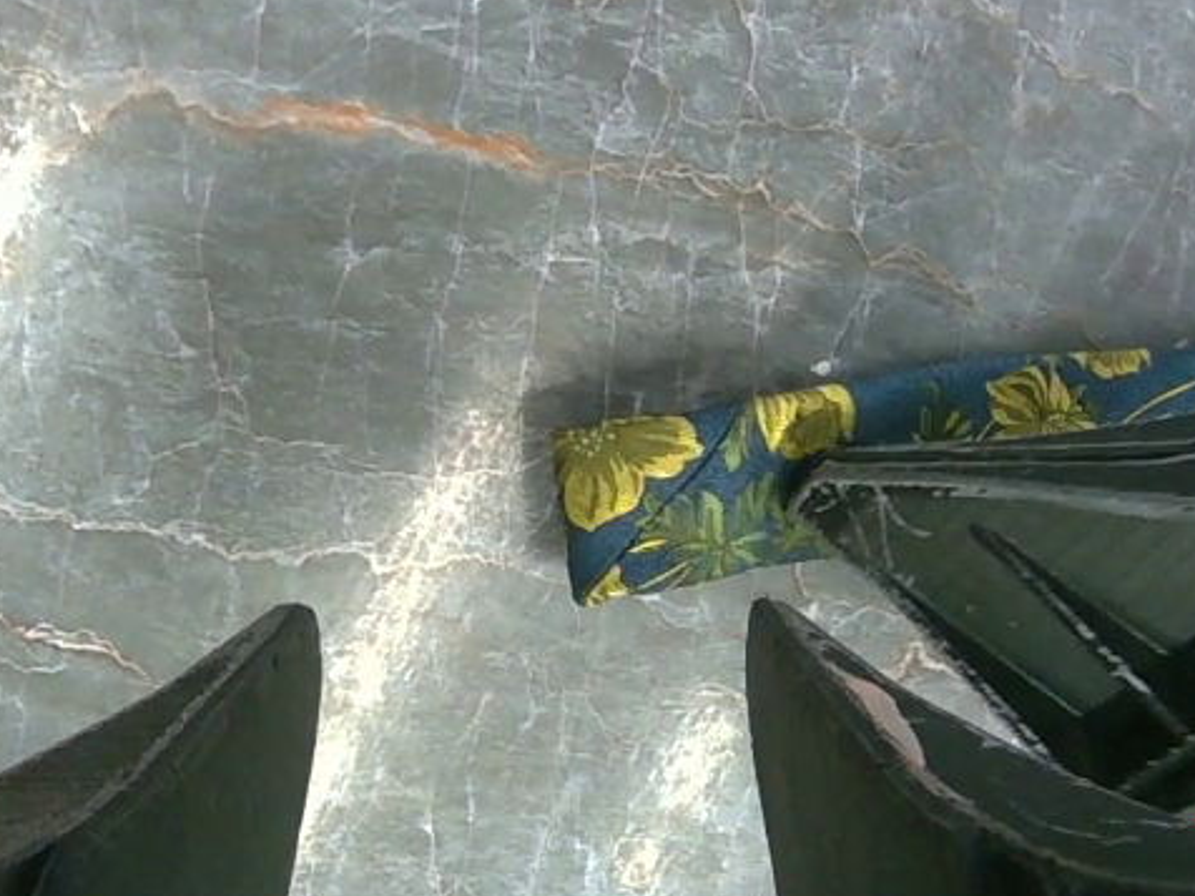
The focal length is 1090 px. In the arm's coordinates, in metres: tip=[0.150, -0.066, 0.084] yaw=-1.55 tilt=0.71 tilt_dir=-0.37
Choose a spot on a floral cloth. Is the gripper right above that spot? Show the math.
Floral cloth: at (676, 480)
Where the gripper would land: (410, 499)
Gap right in the picture ≈ 0.047 m
Gap up in the picture ≈ 0.006 m
Picture right, in the arm's axes = (cos(yaw), sin(yaw)) = (cos(-1.55), sin(-1.55)) = (0.021, -1.000)
Picture up, in the arm's axes = (-sin(yaw), cos(yaw)) = (1.000, 0.021)
Move = gap right × picture right + gap up × picture up = 0.047 × (0.021, -1.000) + 0.006 × (1.000, 0.021) = (0.007, -0.047) m
Target = tip + move = (0.150, -0.066) + (0.007, -0.047) = (0.157, -0.113) m
Length of the move = √(0.007² + (-0.047)²) = 0.048 m
Lined up (within 0.02 m)? 0.048 ≥ 0.02, so no
